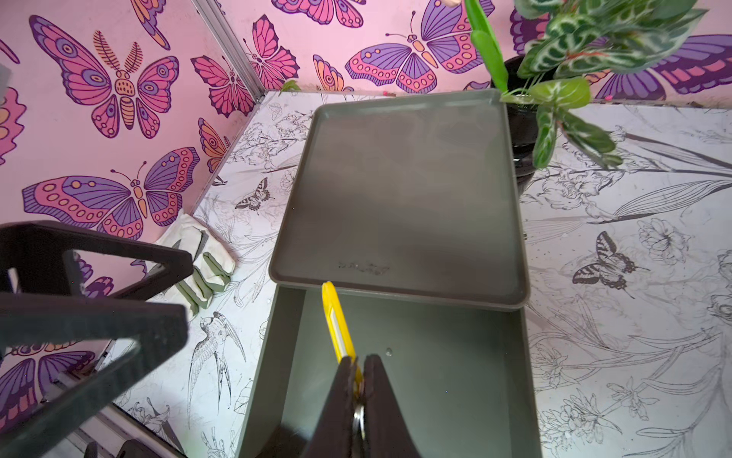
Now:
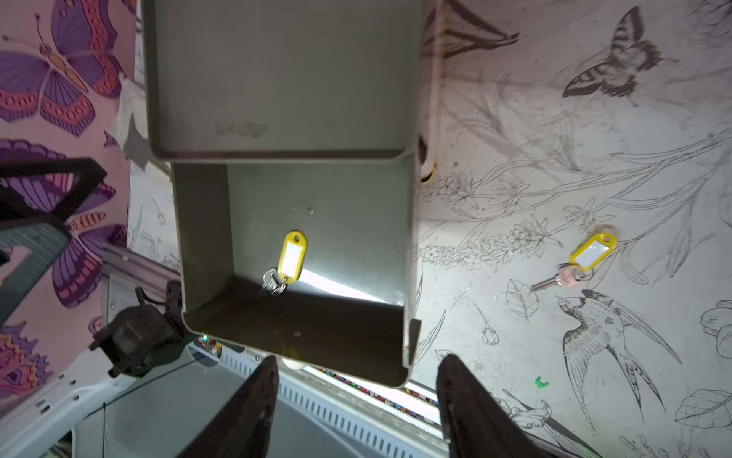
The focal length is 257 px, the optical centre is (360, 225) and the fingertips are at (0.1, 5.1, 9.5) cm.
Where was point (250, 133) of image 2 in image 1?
[371, 271]
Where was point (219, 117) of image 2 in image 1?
[342, 255]
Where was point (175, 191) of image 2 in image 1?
[271, 313]
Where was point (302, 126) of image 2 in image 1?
[421, 271]
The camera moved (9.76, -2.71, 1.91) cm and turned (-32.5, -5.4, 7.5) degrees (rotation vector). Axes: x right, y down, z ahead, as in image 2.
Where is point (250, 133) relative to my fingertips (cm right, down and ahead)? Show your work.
Same point in image 1: (371, 271)
Lens distortion: small
Corrected for the turn = (371, 271) rotated by (32.5, 5.4, -7.5) degrees = (394, 116)
Parallax in x = 394 − 250 = 144 px
Pixels from centre = 394 − 360 = 34 px
Depth = (focal length × move right − pixels from centre × move ahead) / parallax = (257 × 9.76 − 34 × 1.91) / 144 = (2508.32 − 64.94) / 144 = 2443.38 / 144 = 17.0 cm
Right of the camera ≈ -7.3 cm
Down from the camera ≈ -5.6 cm
From the fingertips = (right, down, depth) − fingertips = (-7.3, -5.6, 17.0) − (0.1, 5.1, 9.5) = (-7.4, -10.7, 7.5) cm
Between the fingers? no
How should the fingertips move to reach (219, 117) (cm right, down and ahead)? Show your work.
Same point in image 1: (342, 255)
Lens distortion: small
Corrected for the turn = (342, 255) rotated by (32.5, 5.4, -7.5) degrees = (360, 102)
Parallax in x = 360 − 219 = 141 px
Pixels from centre = 360 − 360 = 0 px
Depth = (focal length × move right − pixels from centre × move ahead) / parallax = (257 × 9.76 − 0 × 1.91) / 141 = (2508.32 − 0) / 141 = 2508.32 / 141 = 17.8 cm
Right of the camera ≈ -9.7 cm
Down from the camera ≈ -6.9 cm
From the fingertips = (right, down, depth) − fingertips = (-9.7, -6.9, 17.8) − (0.1, 5.1, 9.5) = (-9.8, -12.0, 8.3) cm
Between the fingers? no
